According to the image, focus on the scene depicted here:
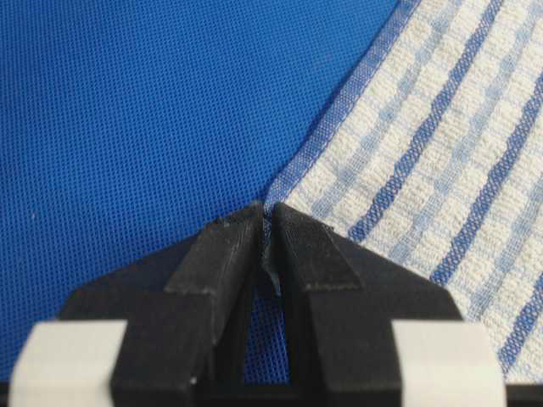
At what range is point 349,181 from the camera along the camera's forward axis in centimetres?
17.5

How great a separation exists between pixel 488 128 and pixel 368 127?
0.131 ft

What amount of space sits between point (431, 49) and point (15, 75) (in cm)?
14.4

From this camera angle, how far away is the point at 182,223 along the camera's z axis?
0.171 m

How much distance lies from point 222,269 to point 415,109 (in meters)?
0.103

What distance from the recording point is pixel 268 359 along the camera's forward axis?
0.159 metres

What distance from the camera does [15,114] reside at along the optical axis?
0.180 metres

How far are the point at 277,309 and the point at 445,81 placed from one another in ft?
0.316

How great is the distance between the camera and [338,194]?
173 millimetres

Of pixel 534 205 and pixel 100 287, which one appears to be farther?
pixel 534 205

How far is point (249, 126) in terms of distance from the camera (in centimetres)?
18.0

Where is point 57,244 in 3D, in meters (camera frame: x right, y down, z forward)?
(-0.064, 0.014, 0.168)

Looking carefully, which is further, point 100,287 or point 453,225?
point 453,225

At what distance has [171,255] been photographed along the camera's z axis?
4.47 inches

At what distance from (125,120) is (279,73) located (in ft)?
0.178

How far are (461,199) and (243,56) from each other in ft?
0.286

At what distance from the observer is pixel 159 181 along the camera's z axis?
0.573ft

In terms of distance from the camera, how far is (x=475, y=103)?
7.19 inches

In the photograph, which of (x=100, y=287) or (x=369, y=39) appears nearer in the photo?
(x=100, y=287)

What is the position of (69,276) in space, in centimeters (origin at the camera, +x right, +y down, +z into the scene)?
(-5.9, 2.3, 16.5)

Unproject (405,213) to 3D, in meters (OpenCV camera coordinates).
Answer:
(0.045, 0.004, 0.172)
